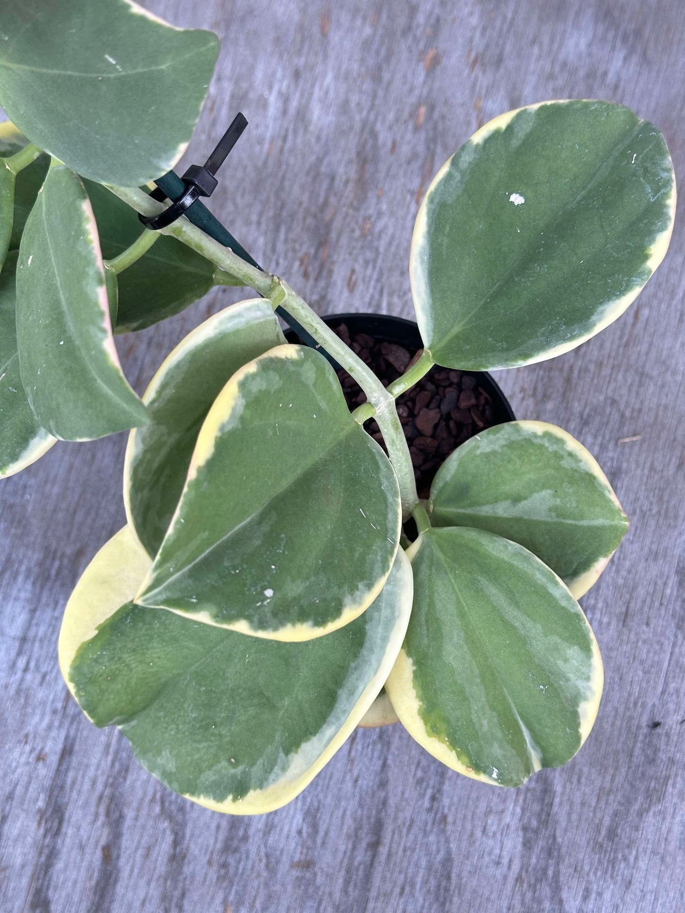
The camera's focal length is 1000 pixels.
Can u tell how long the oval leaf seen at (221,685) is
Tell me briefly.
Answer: Somewhere around 0.098 m.
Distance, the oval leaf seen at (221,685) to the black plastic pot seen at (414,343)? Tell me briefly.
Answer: Best guess: 0.171 m.
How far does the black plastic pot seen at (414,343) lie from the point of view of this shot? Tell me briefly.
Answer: Somewhere near 0.418 m.
